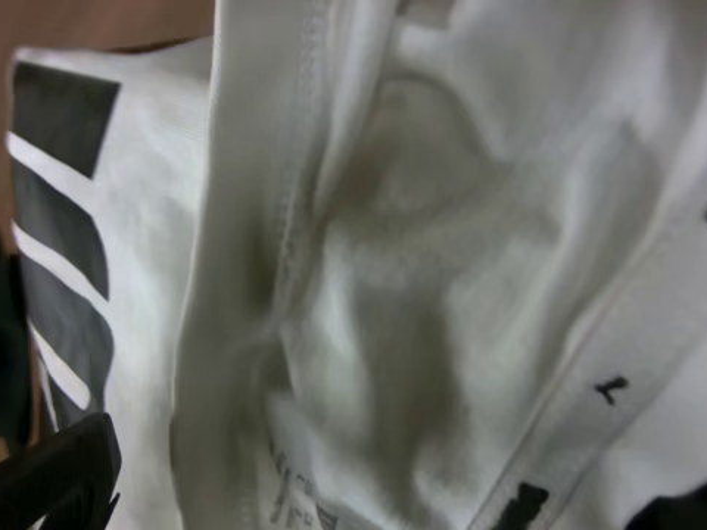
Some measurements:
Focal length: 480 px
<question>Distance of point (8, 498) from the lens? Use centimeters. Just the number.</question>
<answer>6.5</answer>
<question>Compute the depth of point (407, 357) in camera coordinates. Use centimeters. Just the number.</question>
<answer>11.0</answer>
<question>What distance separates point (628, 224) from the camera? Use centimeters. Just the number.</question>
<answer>8.5</answer>
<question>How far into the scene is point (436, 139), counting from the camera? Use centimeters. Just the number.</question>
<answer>10.7</answer>
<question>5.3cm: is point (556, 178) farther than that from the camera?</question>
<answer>Yes.</answer>
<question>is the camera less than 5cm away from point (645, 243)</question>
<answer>No.</answer>
